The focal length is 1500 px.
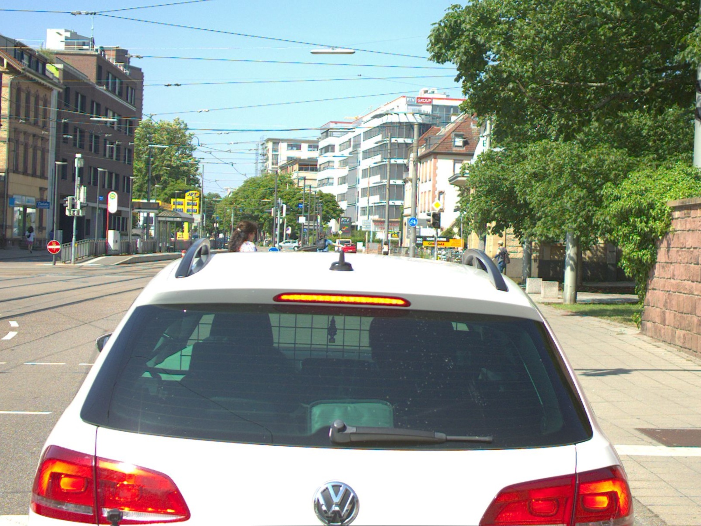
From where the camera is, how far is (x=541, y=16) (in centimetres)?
2574

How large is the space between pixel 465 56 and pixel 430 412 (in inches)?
952

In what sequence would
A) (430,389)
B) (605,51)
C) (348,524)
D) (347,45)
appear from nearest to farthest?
1. (348,524)
2. (430,389)
3. (605,51)
4. (347,45)

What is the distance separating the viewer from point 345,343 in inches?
152

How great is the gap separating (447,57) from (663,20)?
416 cm

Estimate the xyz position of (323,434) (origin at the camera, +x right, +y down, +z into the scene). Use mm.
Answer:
(-66, 418, 3688)

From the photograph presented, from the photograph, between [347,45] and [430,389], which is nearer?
[430,389]

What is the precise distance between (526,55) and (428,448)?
2246 cm

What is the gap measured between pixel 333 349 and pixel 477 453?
0.47m

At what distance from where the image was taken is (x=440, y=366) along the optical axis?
385 cm

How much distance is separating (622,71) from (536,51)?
3.61 m

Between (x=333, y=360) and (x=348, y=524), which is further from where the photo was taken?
(x=333, y=360)

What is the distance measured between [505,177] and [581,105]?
22269mm

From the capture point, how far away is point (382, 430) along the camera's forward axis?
3780mm

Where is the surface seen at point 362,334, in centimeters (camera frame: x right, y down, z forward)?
(3, 18, 377)

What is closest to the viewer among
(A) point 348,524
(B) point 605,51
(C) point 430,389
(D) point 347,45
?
(A) point 348,524

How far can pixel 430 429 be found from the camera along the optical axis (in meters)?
3.76

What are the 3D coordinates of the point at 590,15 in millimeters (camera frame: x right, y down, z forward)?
(4082, -4170, 25464)

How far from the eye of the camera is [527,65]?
83.5 ft

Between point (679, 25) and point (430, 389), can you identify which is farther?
point (679, 25)

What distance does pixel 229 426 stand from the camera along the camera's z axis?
12.5 feet

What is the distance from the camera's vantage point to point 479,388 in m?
3.70

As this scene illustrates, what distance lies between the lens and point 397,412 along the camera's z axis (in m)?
3.66
